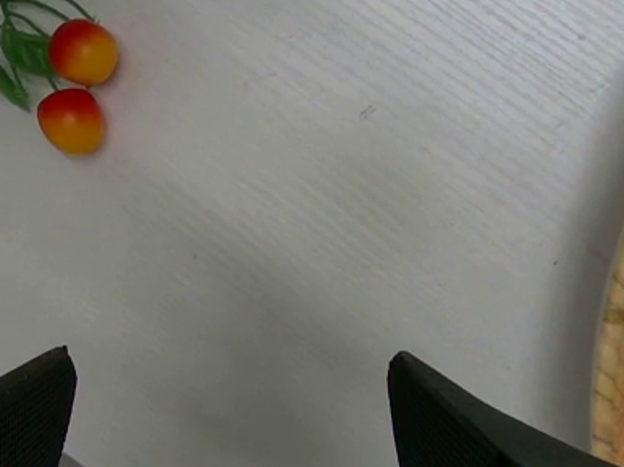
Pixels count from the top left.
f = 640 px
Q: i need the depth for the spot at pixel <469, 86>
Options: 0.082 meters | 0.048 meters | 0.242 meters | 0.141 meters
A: 0.242 meters
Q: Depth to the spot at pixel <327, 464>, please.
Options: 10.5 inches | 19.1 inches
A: 10.5 inches
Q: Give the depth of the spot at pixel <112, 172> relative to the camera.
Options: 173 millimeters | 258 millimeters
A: 258 millimeters
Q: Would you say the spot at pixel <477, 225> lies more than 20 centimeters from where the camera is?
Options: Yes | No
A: Yes
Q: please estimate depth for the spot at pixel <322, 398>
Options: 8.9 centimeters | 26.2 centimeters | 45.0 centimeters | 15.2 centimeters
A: 26.2 centimeters
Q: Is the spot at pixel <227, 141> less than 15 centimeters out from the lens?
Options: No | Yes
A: No
